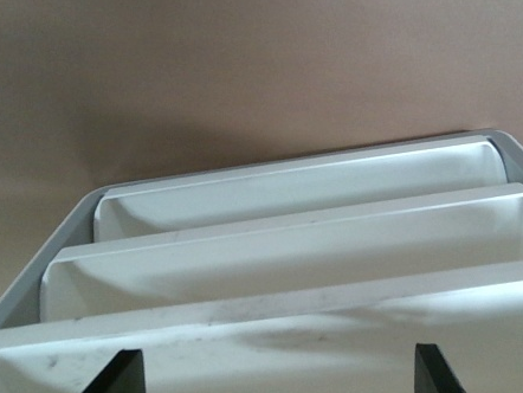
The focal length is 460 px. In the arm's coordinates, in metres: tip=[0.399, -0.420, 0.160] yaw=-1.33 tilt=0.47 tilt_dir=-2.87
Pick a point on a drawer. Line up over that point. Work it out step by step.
Drawer: at (308, 326)
Spot straight below the gripper: (283, 334)
Gap right in the image ≈ 0.009 m
Gap up in the image ≈ 0.004 m
Image right, in the arm's axes = (cos(yaw), sin(yaw)) = (cos(-1.33), sin(-1.33)) = (0.238, -0.971)
Image up, in the arm's axes = (-sin(yaw), cos(yaw)) = (0.971, 0.238)
Move = gap right · image right + gap up · image up = 0.009 · (0.238, -0.971) + 0.004 · (0.971, 0.238) = (0.006, -0.008) m
Target = tip + move = (0.399, -0.420) + (0.006, -0.008) = (0.405, -0.428) m
Length of the move = √(0.006² + (-0.008)²) = 0.010 m
Lined up before the move (within 0.02 m)? 0.010 < 0.02, so yes
